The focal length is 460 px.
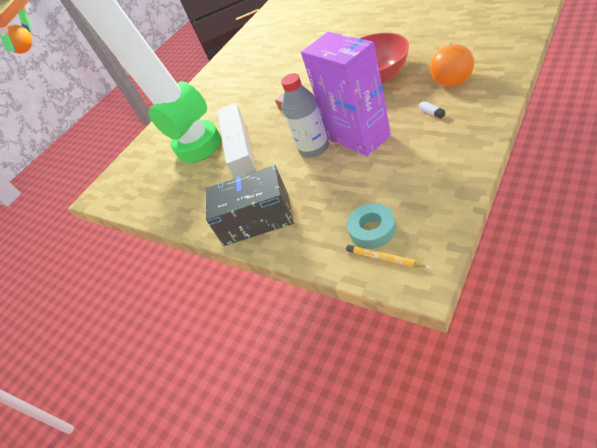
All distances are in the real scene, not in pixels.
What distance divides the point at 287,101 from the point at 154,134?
41.0 cm

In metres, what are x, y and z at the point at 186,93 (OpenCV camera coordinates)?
(-0.202, -0.235, 0.822)

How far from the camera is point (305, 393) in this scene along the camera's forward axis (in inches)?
54.13

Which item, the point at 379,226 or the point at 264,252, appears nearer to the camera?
the point at 379,226

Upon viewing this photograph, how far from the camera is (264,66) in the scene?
105.2cm

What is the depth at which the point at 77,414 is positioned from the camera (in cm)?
156.4

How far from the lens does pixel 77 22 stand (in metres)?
2.270

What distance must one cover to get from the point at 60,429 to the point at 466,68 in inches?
62.71

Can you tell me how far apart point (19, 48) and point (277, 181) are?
740mm

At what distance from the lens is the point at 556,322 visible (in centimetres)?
129.4

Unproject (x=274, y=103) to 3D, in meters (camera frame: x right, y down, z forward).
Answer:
(-0.048, -0.248, 0.936)

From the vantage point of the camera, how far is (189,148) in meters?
0.857

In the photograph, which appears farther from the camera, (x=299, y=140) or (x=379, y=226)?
(x=299, y=140)

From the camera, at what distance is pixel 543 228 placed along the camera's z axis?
4.926 ft

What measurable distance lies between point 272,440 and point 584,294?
39.28 inches

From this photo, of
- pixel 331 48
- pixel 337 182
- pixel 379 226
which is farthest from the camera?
pixel 337 182

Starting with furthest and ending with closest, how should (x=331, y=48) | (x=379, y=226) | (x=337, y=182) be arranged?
(x=337, y=182)
(x=331, y=48)
(x=379, y=226)

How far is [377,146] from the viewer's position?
2.469 ft

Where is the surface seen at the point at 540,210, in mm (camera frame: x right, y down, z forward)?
(824, -47, 1549)

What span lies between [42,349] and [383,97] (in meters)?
1.736

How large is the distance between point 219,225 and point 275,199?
0.311 ft

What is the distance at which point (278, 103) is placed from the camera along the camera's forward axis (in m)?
0.899

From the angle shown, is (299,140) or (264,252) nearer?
(264,252)
